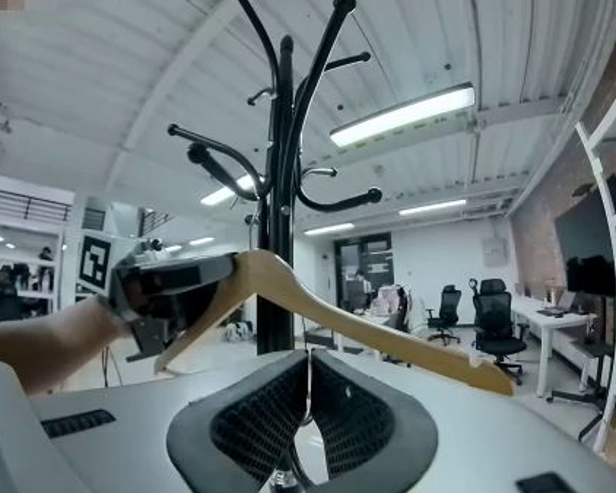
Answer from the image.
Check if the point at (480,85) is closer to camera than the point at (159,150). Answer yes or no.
Yes.

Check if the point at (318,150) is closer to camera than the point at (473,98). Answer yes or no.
No.

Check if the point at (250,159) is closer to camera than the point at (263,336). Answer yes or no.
No.

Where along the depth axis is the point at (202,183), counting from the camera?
Approximately 10.7 ft.

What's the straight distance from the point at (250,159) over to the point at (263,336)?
Approximately 9.6 ft.

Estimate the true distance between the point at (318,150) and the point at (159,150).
Approximately 6.7 ft.

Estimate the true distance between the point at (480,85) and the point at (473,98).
Approximately 2.0 ft.

